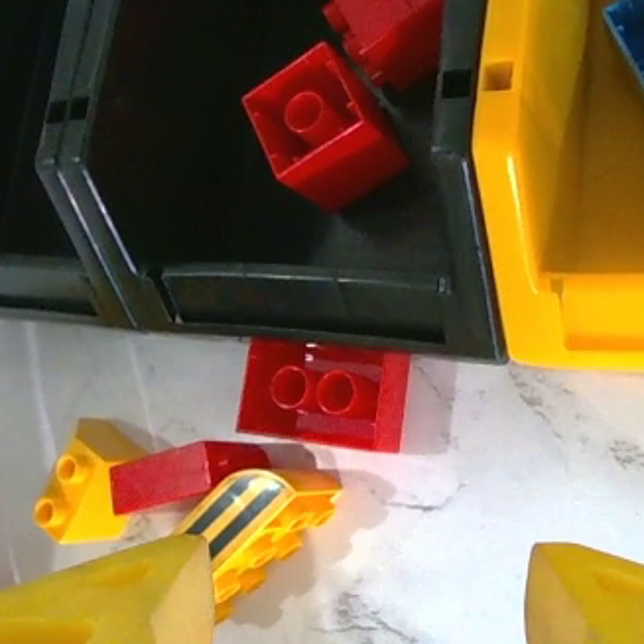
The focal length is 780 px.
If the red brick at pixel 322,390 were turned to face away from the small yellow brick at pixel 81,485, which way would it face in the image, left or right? right
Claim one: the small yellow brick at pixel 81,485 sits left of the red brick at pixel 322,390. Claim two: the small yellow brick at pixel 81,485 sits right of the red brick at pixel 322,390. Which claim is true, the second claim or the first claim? the first claim
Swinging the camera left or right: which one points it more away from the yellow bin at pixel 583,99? left
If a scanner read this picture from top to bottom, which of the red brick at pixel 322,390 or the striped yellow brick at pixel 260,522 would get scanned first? the red brick
